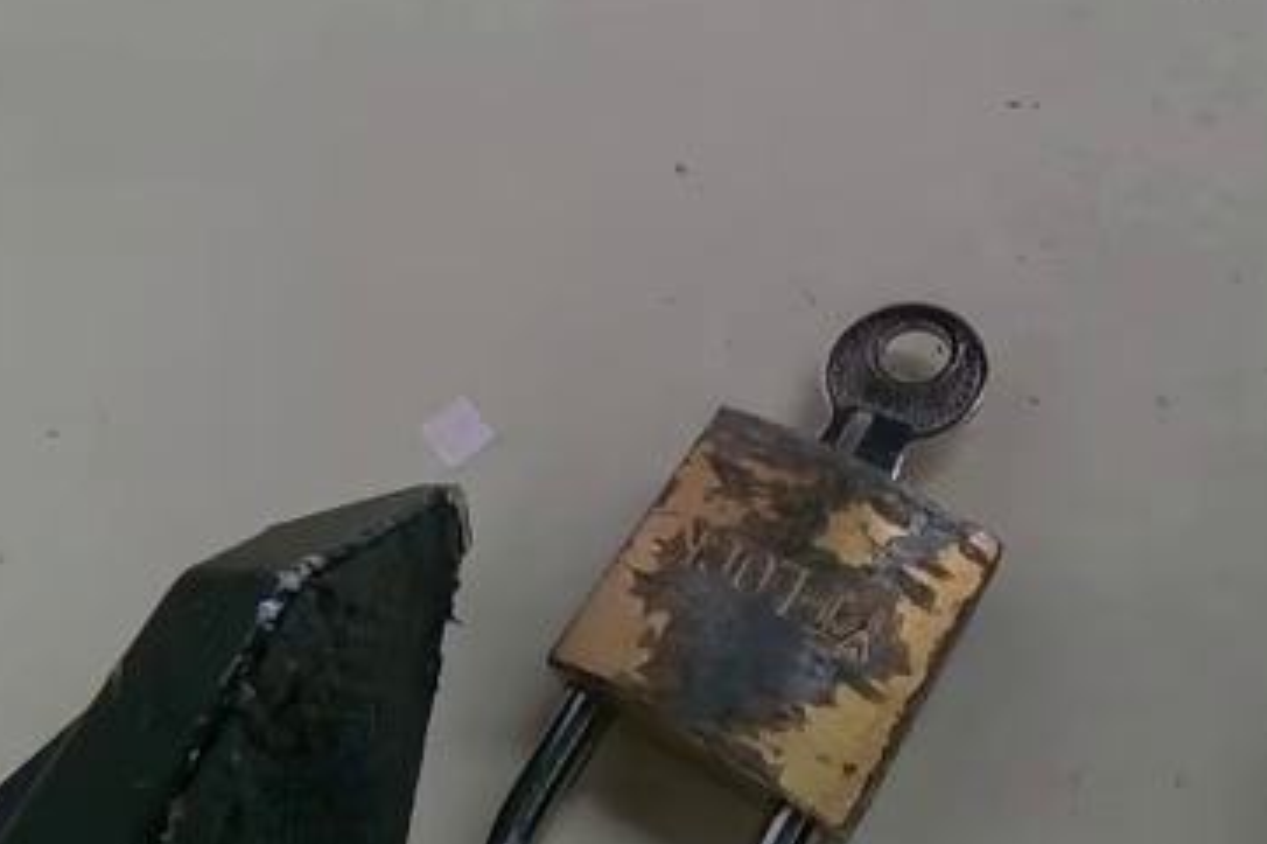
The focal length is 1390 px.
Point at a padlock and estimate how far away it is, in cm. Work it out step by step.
Pixel: (771, 625)
Edge pixels: (610, 571), (889, 757)
Size in the image = sqrt((889 - 610)^2 + (757 - 571)^2) = 335 px
True size: about 2.3 cm
Distance from the camera = focal length * true size / size in the image = 1390 * 2.3 / 335 = 9.5 cm
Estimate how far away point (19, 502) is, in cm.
11.8
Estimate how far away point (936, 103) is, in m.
0.128
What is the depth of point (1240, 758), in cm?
9.9
